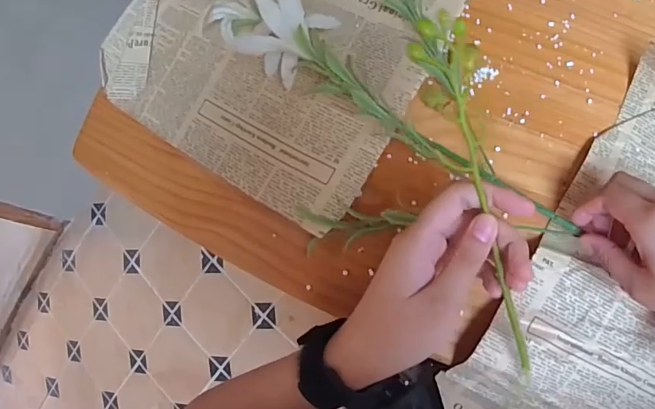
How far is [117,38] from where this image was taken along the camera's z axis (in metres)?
0.491

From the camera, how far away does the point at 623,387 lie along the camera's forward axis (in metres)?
0.325

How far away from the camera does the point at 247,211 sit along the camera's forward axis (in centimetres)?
43.1

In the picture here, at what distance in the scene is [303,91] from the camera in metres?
0.442

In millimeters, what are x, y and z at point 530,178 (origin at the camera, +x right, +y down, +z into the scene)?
(168, -20, 380)

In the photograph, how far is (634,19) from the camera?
368 mm

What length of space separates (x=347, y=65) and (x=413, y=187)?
12.8 centimetres

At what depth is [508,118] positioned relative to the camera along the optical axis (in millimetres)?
390

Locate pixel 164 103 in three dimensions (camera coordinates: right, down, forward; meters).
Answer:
(-0.176, -0.099, 0.488)

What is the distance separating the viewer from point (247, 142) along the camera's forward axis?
1.469 ft

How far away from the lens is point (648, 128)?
351mm

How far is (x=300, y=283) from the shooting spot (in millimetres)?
419

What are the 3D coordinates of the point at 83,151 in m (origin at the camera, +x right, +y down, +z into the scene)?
(-0.289, -0.049, 0.517)

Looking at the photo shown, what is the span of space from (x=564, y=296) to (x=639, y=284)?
7.6cm
